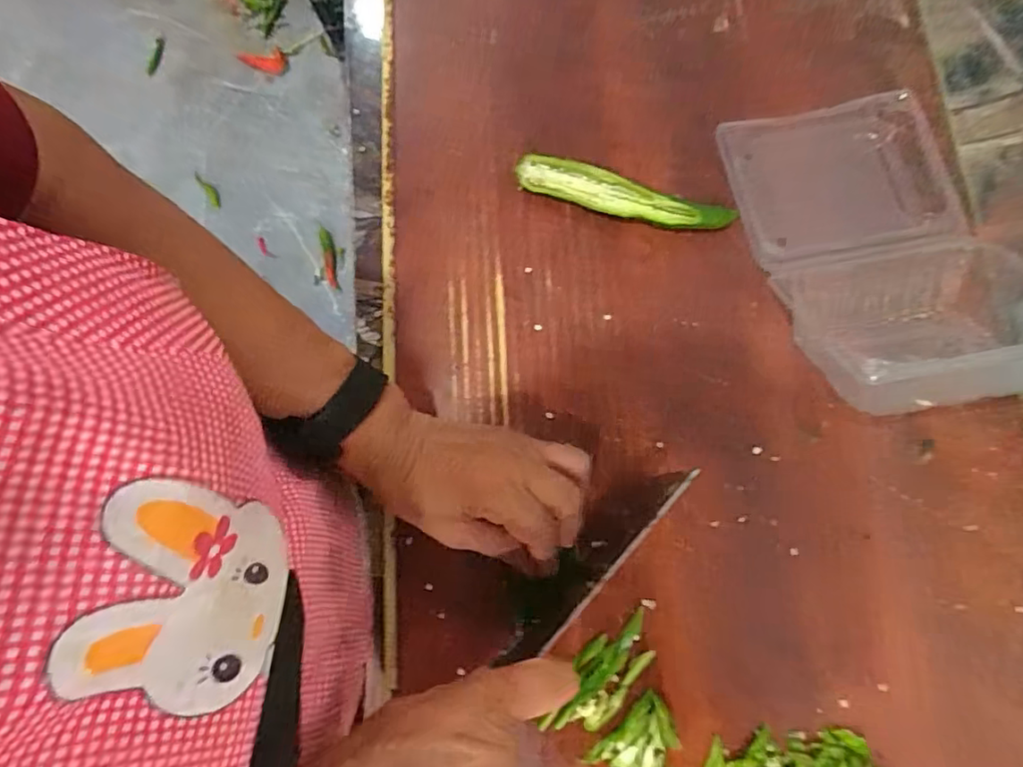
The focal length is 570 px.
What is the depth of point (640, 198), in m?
0.39
